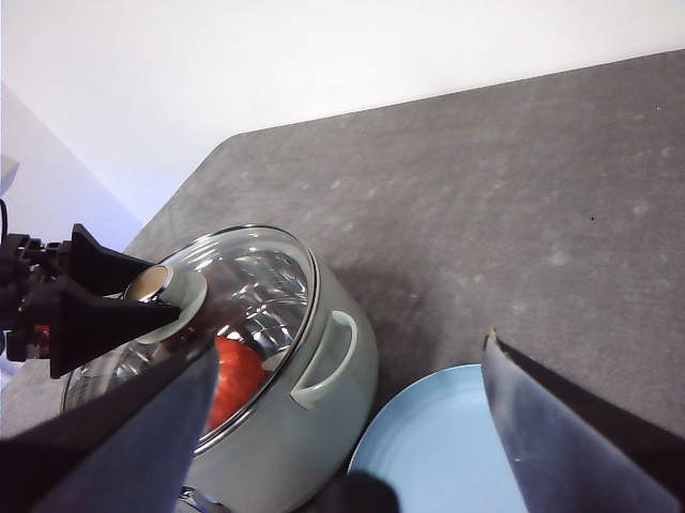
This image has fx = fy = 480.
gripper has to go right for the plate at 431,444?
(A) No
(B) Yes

B

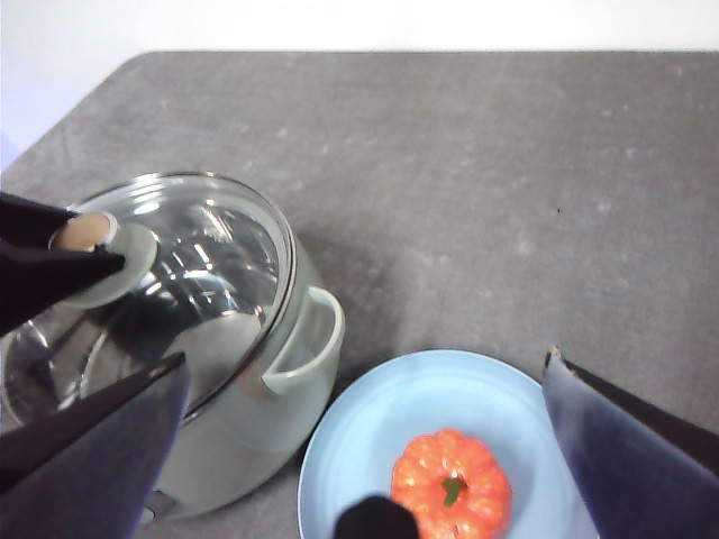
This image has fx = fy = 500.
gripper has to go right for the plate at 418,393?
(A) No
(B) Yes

B

